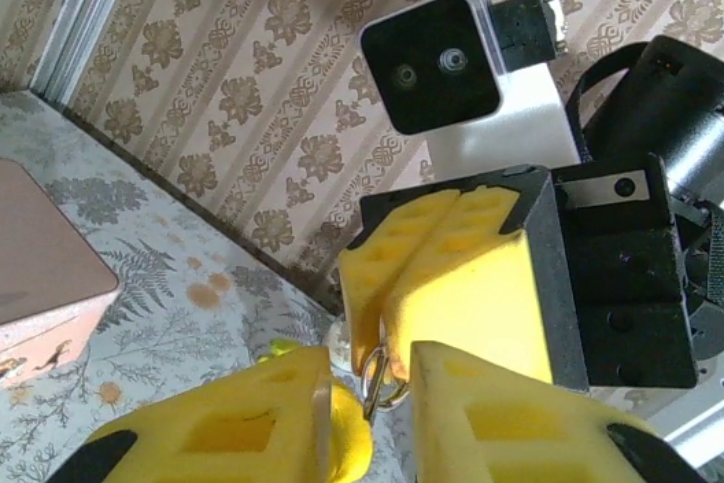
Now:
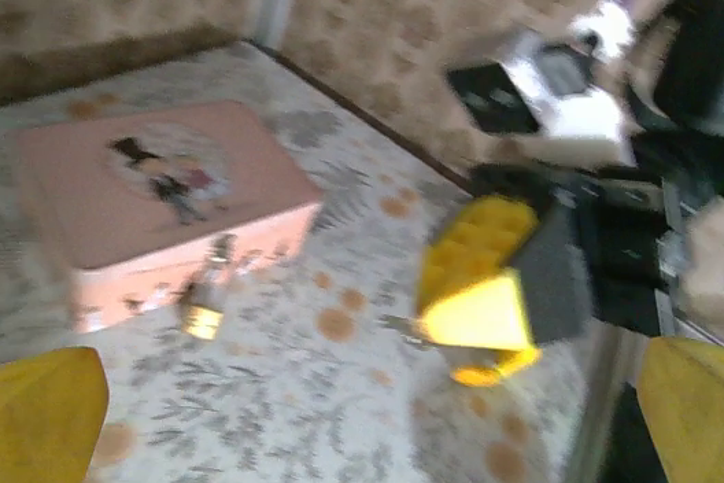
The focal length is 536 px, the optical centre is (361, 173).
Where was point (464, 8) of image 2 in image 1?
[290, 85]
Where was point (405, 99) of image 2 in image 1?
[219, 174]
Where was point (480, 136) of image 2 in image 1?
[301, 217]
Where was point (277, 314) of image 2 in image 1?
[41, 449]
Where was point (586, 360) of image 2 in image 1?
[409, 462]
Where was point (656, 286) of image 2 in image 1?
moved
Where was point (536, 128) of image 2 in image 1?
moved
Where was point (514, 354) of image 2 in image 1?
[343, 468]
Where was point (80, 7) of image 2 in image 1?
out of view
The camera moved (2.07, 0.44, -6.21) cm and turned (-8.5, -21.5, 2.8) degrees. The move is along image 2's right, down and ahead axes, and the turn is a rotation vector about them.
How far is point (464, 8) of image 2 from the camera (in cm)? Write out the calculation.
Same point in image 1: (290, 85)
Lens distortion: small
Without the rotation = (290, 85) rotated by (8.5, 21.5, -2.8) degrees = (489, -4)
Parallax in x = 489 - 464 = 25 px
Pixels from centre = 489 - 361 = 128 px
Depth = (focal length * move right - pixels from centre * move ahead) / parallax = (536 * 2.07 - 128 * (-6.21)) / 25 = (1109.52 - (-794.88)) / 25 = 1904.4 / 25 = 76.2 cm
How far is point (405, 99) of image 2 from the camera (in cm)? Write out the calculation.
Same point in image 1: (219, 174)
Lens distortion: small
Without the rotation = (219, 174) rotated by (8.5, 21.5, -2.8) degrees = (422, 96)
Parallax in x = 422 - 405 = 17 px
Pixels from centre = 422 - 361 = 61 px
Depth = (focal length * move right - pixels from centre * move ahead) / parallax = (536 * 2.07 - 61 * (-6.21)) / 17 = (1109.52 - (-378.81)) / 17 = 1488.33 / 17 = 87.5 cm
